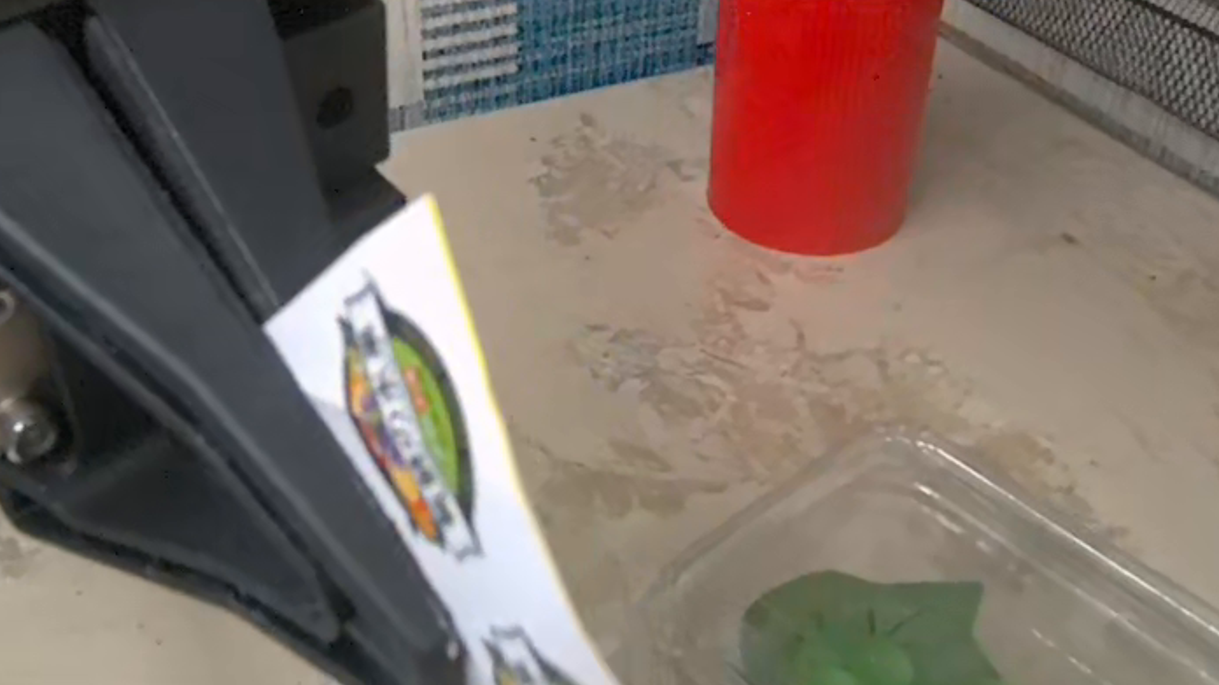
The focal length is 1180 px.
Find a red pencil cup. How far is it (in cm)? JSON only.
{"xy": [822, 37], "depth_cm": 56.2}
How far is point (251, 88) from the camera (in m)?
0.139
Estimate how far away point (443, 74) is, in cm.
80.3
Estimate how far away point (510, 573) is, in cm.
10.1
